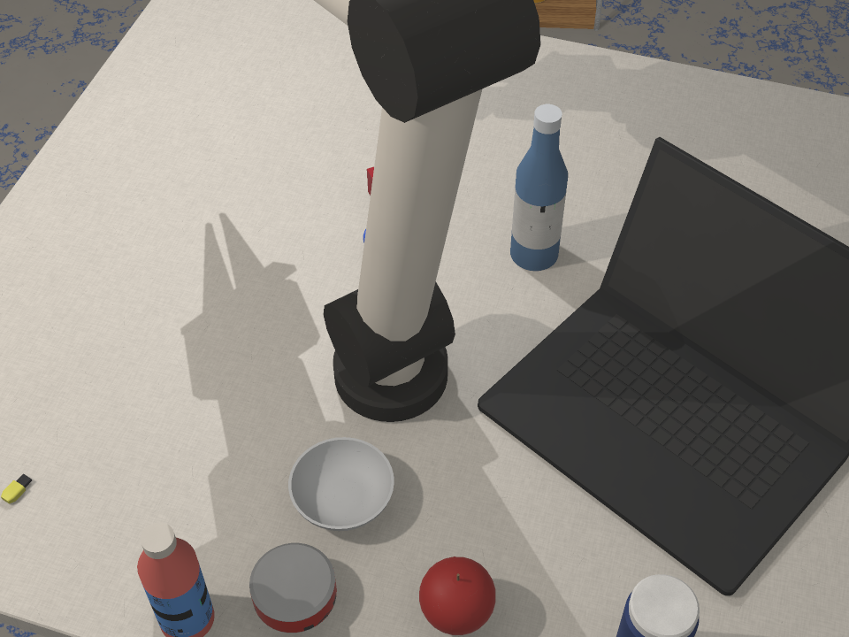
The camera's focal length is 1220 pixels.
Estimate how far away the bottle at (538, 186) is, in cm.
138.7
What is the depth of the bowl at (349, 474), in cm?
128.0
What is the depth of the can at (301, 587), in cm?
119.2
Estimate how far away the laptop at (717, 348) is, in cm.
126.6
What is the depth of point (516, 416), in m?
1.353
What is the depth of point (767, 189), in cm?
158.4
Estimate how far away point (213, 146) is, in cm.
163.8
